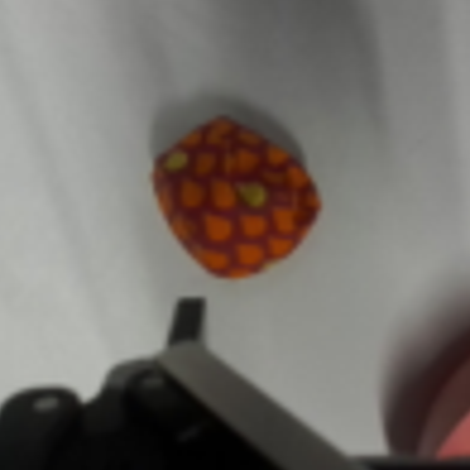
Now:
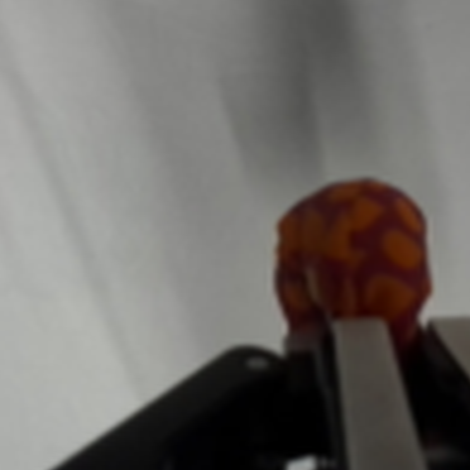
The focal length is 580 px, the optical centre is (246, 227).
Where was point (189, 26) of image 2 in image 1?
[69, 75]
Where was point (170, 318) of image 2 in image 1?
[54, 349]
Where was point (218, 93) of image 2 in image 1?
[98, 140]
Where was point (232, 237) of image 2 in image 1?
[114, 276]
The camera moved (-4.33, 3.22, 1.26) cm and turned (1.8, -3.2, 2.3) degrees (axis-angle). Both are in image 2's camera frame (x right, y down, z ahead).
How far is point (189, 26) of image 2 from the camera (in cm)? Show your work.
Match in image 1: (69, 75)
Lens distortion: small
Without the rotation = (69, 75) rotated by (-1.8, 3.2, -2.3) degrees = (100, 103)
Disparity in x = 100 − 189 = -89 px
Pixels from centre = 100 − 246 = -146 px
Depth = (focal length × move right − pixels from centre × move ahead) / disparity = (580 × (-4.33) − (-146) × 1.26) / (-89) = (-2511.4 − (-183.96)) / (-89) = -2327.44 / (-89) = 26.2 cm
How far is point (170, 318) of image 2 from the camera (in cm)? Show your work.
Match in image 1: (54, 349)
Lens distortion: small
Without the rotation = (54, 349) rotated by (-1.8, 3.2, -2.3) degrees = (93, 373)
Disparity in x = 93 − 170 = -77 px
Pixels from centre = 93 − 246 = -153 px
Depth = (focal length × move right − pixels from centre × move ahead) / disparity = (580 × (-4.33) − (-153) × 1.26) / (-77) = (-2511.4 − (-192.78)) / (-77) = -2318.62 / (-77) = 30.1 cm
